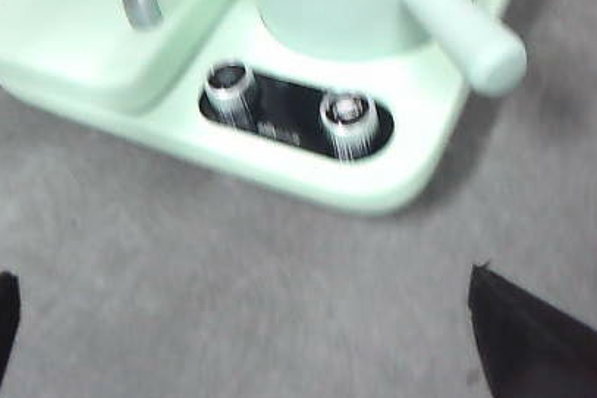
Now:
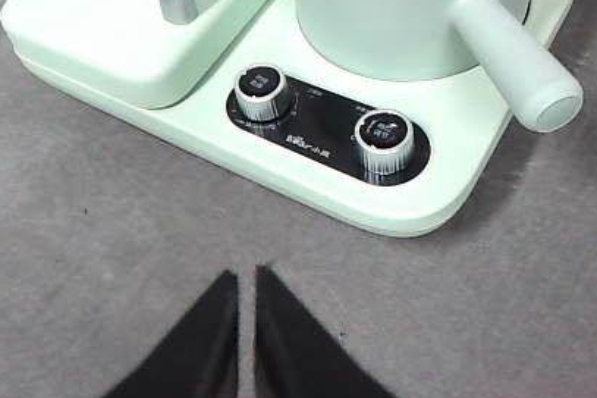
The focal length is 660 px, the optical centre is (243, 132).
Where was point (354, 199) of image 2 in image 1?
[328, 182]
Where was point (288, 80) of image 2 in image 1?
[254, 73]
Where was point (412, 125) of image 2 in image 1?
[374, 102]
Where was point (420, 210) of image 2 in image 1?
[391, 183]
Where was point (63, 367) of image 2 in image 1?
[63, 373]
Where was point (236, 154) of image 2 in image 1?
[213, 152]
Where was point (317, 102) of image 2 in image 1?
[284, 91]
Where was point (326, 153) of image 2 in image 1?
[296, 140]
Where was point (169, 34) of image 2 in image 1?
[137, 40]
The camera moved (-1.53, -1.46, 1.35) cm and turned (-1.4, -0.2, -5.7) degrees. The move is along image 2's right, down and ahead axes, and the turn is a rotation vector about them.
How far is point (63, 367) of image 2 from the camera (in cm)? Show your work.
Same point in image 1: (63, 373)
Lens distortion: small
With the camera's turn undone = (63, 373) rotated by (1.4, 0.2, 5.7) degrees = (45, 336)
Shift in y = 336 − 367 = -31 px
Pixels from centre = 336 − 132 = 204 px
Depth = (focal length × move down − pixels from centre × move ahead) / shift = (660 × (-1.46) − 204 × 1.35) / (-31) = (-963.6 − 275.4) / (-31) = -1239 / (-31) = 40.0 cm
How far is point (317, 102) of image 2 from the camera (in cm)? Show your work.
Same point in image 1: (284, 91)
Lens distortion: small
With the camera's turn undone = (284, 91) rotated by (1.4, 0.2, 5.7) degrees = (291, 79)
Shift in x = 291 − 317 = -26 px
Pixels from centre = 291 − 243 = 48 px
Depth = (focal length × move right − pixels from centre × move ahead) / shift = (660 × (-1.53) − 48 × 1.35) / (-26) = (-1009.8 − 64.8) / (-26) = -1074.6 / (-26) = 41.3 cm
